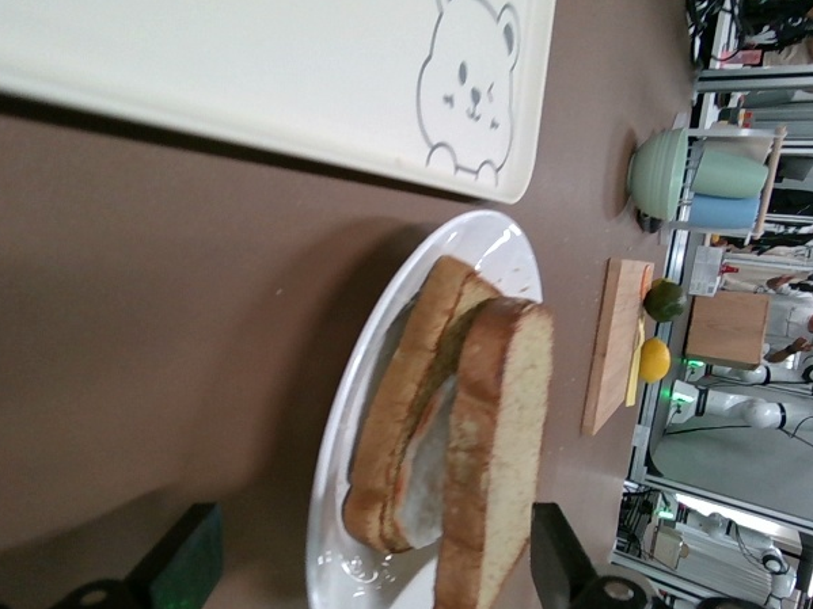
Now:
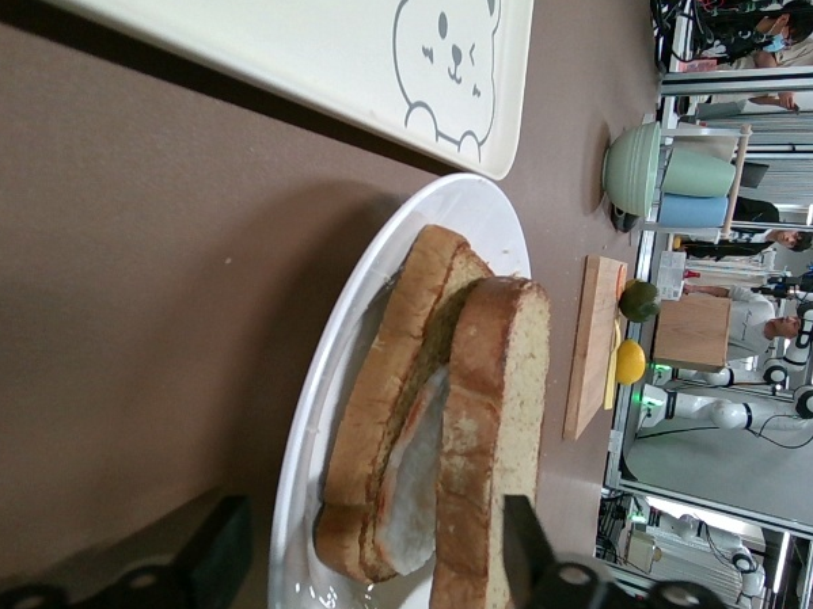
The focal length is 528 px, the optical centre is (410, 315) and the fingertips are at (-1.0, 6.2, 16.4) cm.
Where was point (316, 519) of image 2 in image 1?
[345, 498]
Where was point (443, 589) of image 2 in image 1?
[447, 560]
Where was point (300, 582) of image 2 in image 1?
[331, 551]
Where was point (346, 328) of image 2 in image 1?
[372, 344]
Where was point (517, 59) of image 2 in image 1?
[534, 88]
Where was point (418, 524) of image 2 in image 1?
[430, 506]
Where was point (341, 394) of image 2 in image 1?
[367, 396]
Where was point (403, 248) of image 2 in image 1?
[421, 276]
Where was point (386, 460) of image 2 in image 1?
[403, 452]
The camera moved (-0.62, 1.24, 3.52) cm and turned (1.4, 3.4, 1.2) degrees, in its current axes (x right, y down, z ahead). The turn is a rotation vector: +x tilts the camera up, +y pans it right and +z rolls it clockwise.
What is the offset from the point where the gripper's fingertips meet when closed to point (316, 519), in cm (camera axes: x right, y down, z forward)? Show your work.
In image 1: (345, 498)
Lens distortion: small
Corrected for the turn = (345, 498) rotated by (-1.4, -3.4, -1.2) degrees = (316, 516)
Disparity in y = 516 - 519 = -3 px, too small to triangulate
Depth ≈ 18.4 cm
Right of the camera = (x - centre x) * depth / focal length = (316 - 410) * 18.4 / 528 = -3.3 cm
Down from the camera = (y - centre y) * depth / focal length = (519 - 315) * 18.4 / 528 = 7.1 cm
Offset = (right, down, depth) - fingertips = (-3.3, 7.1, 18.4) - (-1.0, 6.2, 16.4) = (-2.3, 0.9, 2.0) cm
Is that point where the fingertips would close? no
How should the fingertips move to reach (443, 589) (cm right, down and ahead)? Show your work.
In image 1: (447, 560)
Lens distortion: small
Corrected for the turn = (447, 560) rotated by (-1.4, -3.4, -1.2) degrees = (421, 575)
Disparity in x = 421 - 443 = -22 px
Pixels from centre = 421 - 410 = 11 px
Depth = (focal length * move right - pixels from centre * move ahead) / disparity = (528 * (-0.62) - 11 * 3.52) / (-22) = (-327.36 - 38.72) / (-22) = -366.08 / (-22) = 16.6 cm
Right of the camera = (x - centre x) * depth / focal length = (443 - 410) * 16.6 / 528 = 1.0 cm
Down from the camera = (y - centre y) * depth / focal length = (589 - 315) * 16.6 / 528 = 8.6 cm
Offset = (right, down, depth) - fingertips = (1.0, 8.6, 16.6) - (-1.0, 6.2, 16.4) = (2.0, 2.4, 0.2) cm
Is that point where the fingertips would close? no
